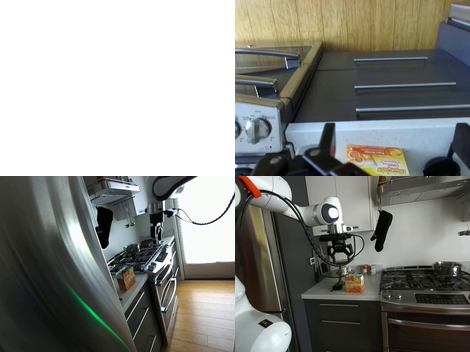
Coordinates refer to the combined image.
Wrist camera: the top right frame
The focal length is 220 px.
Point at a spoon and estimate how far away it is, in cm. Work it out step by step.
Position in the image: (441, 167)
Opposite edges: (423, 174), (455, 161)
Apparent span = √((455 − 423)² + (174 − 161)²) = 35 px
True span ≈ 8.4 cm
Distance from the camera = focal length × true span / apparent span = 220 × 8.4 / 35 = 52.8 cm
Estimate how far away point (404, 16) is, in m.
1.240
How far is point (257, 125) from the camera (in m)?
0.484
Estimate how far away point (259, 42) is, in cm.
128.5
